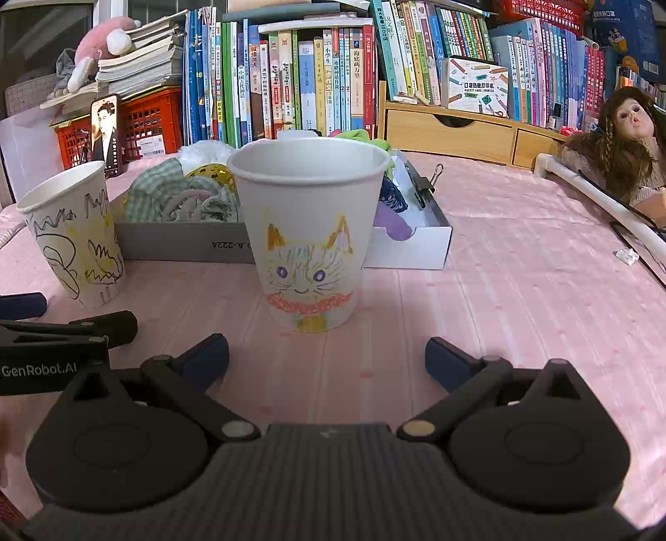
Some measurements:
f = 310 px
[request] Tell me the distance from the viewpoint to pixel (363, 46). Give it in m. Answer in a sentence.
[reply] Relative to the camera, pixel (363, 46) sits at a depth of 0.429m.
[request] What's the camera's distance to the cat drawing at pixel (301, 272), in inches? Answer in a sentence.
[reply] The cat drawing at pixel (301, 272) appears at a camera distance of 5.5in.
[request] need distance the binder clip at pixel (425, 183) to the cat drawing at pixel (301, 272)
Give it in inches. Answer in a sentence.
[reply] The distance of the binder clip at pixel (425, 183) from the cat drawing at pixel (301, 272) is about 7.1in.
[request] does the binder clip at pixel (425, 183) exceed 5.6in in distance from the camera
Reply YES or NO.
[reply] YES
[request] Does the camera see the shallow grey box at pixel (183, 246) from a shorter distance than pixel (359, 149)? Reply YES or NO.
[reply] NO
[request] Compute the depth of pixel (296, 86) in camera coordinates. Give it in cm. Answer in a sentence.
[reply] Measured from the camera, pixel (296, 86) is 49.9cm away.
